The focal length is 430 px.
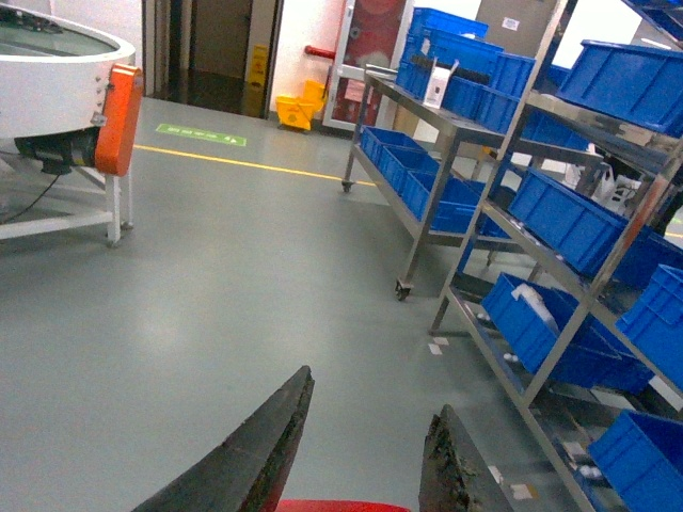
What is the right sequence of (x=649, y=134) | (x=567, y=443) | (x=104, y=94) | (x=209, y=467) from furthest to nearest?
(x=104, y=94) > (x=567, y=443) > (x=649, y=134) > (x=209, y=467)

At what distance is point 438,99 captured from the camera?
2280mm

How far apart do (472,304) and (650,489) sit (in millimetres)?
1204

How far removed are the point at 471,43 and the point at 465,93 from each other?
1.221 feet

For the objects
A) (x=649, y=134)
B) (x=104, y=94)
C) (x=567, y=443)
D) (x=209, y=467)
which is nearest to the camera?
(x=209, y=467)

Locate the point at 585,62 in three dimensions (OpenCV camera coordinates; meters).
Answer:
(0.726, -0.625, 1.299)

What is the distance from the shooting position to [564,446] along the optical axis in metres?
1.226

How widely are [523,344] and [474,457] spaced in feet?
5.209

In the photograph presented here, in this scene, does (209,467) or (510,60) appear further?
(510,60)

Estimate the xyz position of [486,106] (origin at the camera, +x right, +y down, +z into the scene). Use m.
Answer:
(0.674, -0.783, 2.082)

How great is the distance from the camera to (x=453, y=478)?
0.074m

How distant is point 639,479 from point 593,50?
1.213m

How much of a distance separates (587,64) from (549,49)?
0.165m

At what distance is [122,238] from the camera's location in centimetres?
209.4

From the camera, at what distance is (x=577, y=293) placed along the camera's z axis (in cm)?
116.9

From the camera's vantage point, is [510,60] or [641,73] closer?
[641,73]

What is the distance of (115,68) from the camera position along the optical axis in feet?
5.377

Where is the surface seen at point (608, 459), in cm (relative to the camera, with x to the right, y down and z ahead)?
(71.7, 53.2, 117.1)

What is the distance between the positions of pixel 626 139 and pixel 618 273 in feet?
1.337

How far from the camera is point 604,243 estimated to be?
1.201 m

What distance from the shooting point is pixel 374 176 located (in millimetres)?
2710

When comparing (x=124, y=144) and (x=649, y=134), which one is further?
(x=124, y=144)

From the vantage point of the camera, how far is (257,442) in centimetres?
7.3
